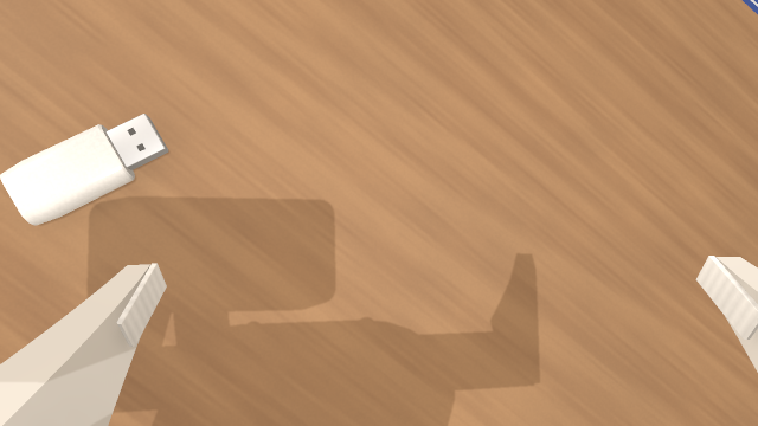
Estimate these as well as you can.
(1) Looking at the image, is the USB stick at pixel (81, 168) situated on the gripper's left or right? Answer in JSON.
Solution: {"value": "left"}
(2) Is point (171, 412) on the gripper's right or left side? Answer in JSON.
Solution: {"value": "left"}
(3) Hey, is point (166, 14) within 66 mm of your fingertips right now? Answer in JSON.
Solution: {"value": false}
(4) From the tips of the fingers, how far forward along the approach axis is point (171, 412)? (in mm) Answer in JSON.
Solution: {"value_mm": 6}
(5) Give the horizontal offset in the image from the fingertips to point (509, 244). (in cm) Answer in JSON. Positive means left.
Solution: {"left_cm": -3.4}
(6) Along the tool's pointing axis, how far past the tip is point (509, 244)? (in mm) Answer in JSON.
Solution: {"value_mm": 52}
